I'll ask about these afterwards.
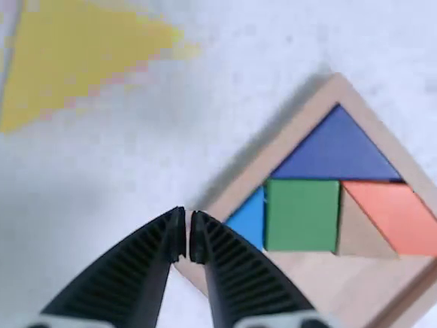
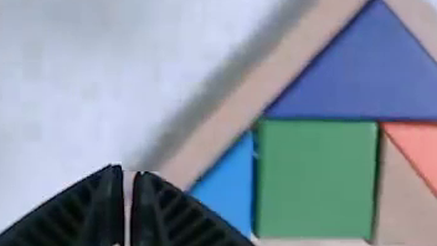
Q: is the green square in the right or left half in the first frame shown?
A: Right
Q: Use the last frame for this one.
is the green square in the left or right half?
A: Right
